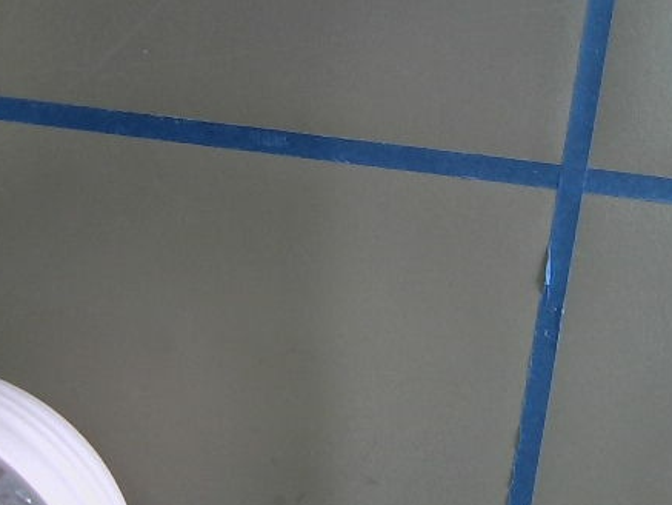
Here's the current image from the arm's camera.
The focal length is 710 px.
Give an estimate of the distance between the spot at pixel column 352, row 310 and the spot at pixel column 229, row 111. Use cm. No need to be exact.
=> 10 cm
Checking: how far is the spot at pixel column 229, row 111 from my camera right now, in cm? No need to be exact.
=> 29 cm
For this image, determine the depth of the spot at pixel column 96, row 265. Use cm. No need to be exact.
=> 30 cm
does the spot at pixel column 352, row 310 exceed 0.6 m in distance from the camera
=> no
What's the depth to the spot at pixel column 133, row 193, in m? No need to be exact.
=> 0.30 m
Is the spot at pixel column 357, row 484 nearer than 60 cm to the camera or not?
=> yes
